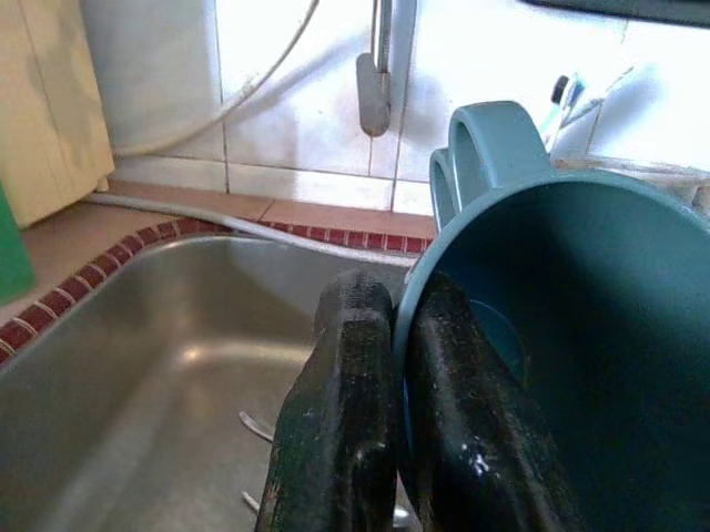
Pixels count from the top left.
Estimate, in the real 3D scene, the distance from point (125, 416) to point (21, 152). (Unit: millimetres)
227 mm or so.
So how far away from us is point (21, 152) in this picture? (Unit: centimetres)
It's roughly 33.8 cm from the lens.
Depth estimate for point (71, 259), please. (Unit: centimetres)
About 35.6 cm from the camera.
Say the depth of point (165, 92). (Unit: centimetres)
45.8 cm or so.
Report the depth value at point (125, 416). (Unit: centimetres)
Close to 37.8 cm.
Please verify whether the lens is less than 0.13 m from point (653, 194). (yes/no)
yes
